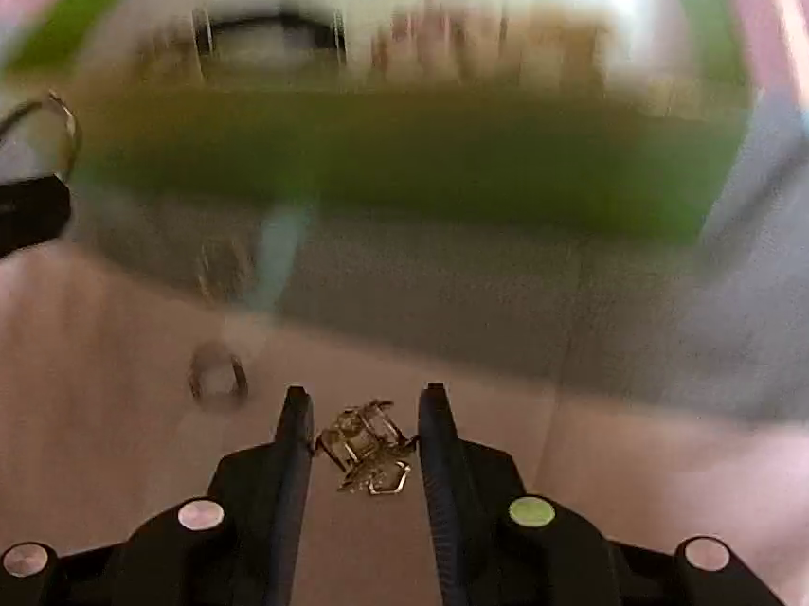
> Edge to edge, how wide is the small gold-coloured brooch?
1.7 cm
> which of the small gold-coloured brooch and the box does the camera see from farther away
The box
